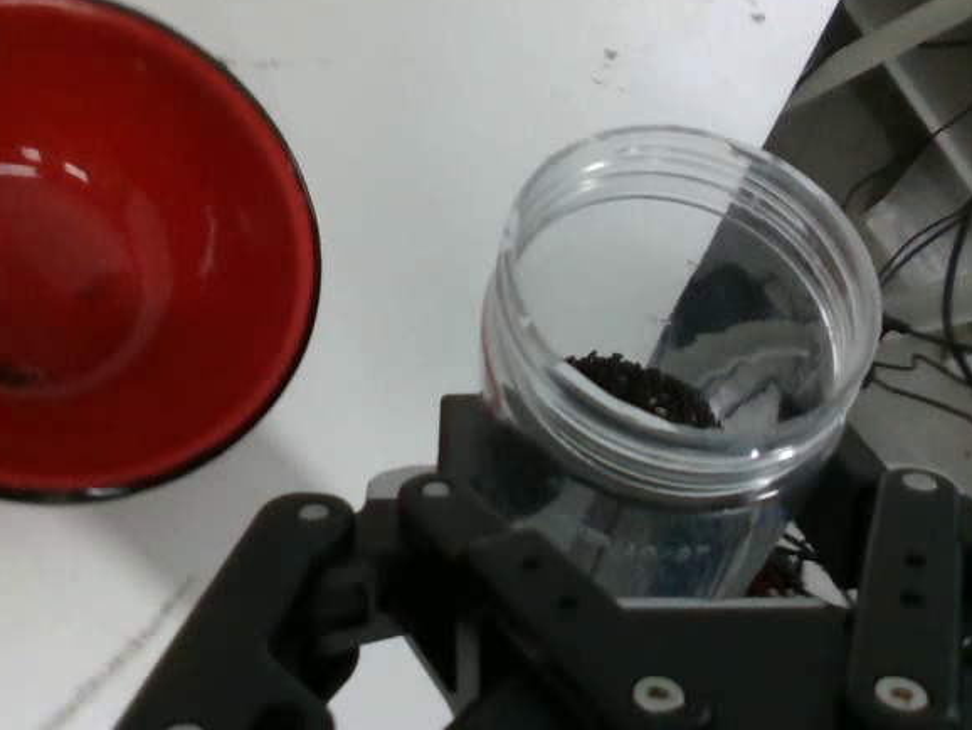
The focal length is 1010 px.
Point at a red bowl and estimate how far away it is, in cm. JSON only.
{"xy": [126, 243], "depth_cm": 35.6}
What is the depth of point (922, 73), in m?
1.289
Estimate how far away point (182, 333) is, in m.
0.350
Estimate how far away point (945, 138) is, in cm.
131.0
